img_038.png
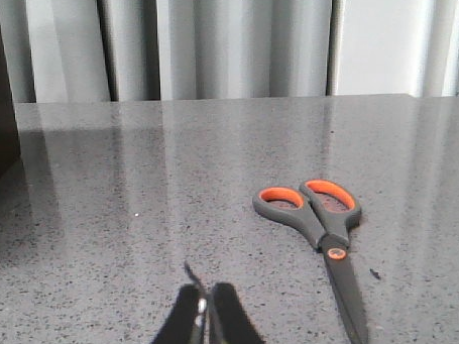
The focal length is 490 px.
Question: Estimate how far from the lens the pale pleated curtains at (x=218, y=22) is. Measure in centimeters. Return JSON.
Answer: {"result_cm": 72.6}

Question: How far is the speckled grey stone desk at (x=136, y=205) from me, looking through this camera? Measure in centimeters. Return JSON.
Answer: {"result_cm": 39.6}

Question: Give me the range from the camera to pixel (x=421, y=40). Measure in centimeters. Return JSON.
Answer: {"result_cm": 71.9}

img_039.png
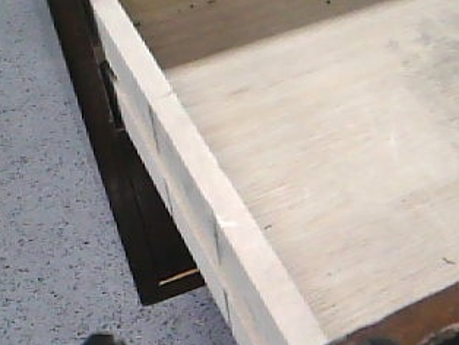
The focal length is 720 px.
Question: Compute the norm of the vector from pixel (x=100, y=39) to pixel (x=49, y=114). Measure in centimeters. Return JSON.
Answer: {"result_cm": 25.5}

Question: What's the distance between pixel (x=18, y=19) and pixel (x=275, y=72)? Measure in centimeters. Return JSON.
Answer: {"result_cm": 37.9}

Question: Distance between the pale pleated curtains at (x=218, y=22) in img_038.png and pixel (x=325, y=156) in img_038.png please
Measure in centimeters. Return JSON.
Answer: {"result_cm": 32.1}

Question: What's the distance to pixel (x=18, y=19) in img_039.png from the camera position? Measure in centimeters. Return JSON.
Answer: {"result_cm": 62.3}

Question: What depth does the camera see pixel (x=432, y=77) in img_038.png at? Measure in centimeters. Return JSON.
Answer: {"result_cm": 74.2}

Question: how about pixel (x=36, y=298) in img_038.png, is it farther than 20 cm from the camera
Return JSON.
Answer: {"result": true}

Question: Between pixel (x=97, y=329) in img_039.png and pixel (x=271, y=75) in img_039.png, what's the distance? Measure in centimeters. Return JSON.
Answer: {"result_cm": 16.4}

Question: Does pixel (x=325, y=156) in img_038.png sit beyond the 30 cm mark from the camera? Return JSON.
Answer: {"result": true}

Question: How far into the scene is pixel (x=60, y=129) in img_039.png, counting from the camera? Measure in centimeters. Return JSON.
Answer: {"result_cm": 50.4}

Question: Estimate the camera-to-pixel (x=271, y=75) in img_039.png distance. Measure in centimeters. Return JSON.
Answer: {"result_cm": 31.2}

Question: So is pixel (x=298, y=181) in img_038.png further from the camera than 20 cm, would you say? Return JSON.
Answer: {"result": true}

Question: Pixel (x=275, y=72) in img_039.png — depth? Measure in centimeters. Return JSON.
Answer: {"result_cm": 31.3}

